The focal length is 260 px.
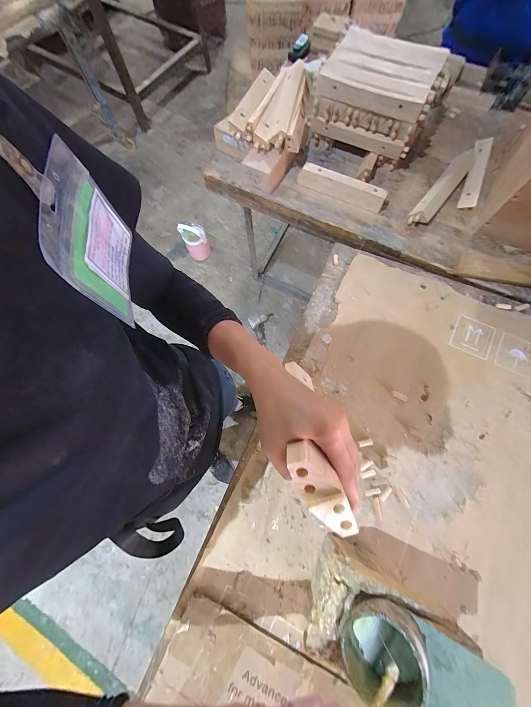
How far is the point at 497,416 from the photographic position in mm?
515

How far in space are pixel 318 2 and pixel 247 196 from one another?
142.2 centimetres

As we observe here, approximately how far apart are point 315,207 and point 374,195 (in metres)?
0.143

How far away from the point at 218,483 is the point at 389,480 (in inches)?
35.78

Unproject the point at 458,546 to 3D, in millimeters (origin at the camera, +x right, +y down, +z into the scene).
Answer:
(343, 342, 458)

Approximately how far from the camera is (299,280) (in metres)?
1.473

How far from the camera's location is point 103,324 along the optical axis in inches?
7.14

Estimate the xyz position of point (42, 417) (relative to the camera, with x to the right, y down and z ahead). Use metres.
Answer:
(-0.138, 0.040, 0.160)

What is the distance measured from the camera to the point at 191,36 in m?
1.797

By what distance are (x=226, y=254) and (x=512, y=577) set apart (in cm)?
163.3

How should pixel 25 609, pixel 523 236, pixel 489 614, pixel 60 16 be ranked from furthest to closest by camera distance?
pixel 60 16 > pixel 25 609 > pixel 523 236 > pixel 489 614

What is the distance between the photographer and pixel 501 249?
0.624 meters

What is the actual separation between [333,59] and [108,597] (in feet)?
6.560

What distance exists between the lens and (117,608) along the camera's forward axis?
1.109 meters

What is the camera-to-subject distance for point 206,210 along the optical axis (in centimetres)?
163.7

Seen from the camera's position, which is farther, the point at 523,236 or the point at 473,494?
the point at 523,236

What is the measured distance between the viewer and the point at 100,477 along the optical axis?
217mm

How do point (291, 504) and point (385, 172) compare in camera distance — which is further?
point (385, 172)

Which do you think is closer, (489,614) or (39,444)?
(39,444)

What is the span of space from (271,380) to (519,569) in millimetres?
585

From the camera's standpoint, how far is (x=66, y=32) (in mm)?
1279

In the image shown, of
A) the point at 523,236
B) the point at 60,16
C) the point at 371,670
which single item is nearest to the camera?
the point at 371,670

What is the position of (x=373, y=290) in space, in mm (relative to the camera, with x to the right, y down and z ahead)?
(248, -145, 593)
